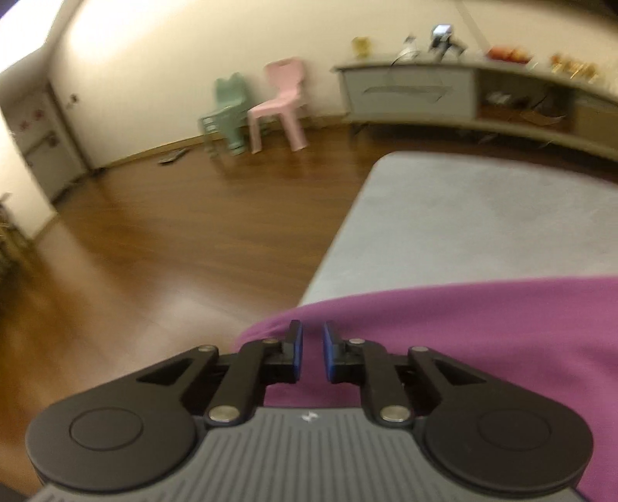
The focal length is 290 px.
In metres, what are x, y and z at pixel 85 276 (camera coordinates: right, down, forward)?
(-1.372, 0.080, 1.366)

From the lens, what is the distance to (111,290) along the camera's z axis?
3.868 feet

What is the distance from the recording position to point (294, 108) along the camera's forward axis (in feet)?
5.067

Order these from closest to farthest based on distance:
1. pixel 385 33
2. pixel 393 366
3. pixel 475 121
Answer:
pixel 393 366 < pixel 475 121 < pixel 385 33

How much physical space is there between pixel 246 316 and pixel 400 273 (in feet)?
2.377

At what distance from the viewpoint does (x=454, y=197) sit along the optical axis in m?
0.259

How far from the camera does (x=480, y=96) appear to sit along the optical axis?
1.042 meters

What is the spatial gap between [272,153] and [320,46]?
0.761 metres

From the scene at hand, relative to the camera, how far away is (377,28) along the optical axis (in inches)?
45.68

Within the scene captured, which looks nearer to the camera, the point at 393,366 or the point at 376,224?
the point at 393,366

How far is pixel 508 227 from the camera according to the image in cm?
21.4

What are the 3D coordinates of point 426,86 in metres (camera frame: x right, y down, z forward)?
(0.520, -0.789, 1.037)

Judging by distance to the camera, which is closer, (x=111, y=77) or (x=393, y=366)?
(x=393, y=366)

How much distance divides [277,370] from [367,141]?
62.74 inches

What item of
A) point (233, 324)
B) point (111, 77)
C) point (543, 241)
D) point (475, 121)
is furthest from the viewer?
point (111, 77)

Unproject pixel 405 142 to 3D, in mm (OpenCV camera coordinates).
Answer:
(509, -647, 1389)

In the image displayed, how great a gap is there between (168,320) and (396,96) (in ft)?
4.460

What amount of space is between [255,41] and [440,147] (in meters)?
1.362

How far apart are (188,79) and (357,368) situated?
256.7 centimetres

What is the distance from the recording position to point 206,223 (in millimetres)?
1324

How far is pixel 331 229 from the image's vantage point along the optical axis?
3.438ft

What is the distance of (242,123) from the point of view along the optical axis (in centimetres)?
188.0

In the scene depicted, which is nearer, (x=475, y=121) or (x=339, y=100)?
(x=475, y=121)
